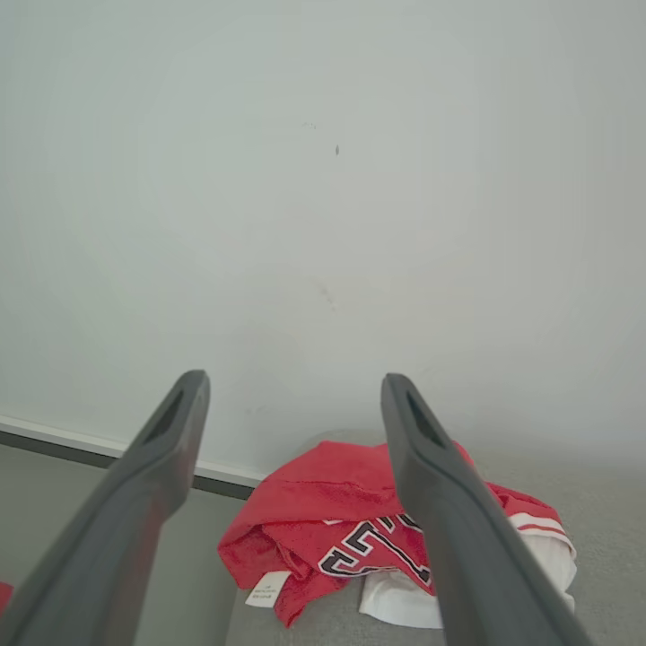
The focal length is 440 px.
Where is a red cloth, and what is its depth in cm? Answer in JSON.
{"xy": [323, 526], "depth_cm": 34.2}
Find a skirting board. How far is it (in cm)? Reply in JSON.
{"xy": [240, 476], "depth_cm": 74.8}
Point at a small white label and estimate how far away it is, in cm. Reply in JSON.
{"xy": [263, 595], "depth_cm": 33.0}
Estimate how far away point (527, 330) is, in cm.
53.6
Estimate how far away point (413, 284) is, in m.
0.524
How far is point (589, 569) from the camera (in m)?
0.364
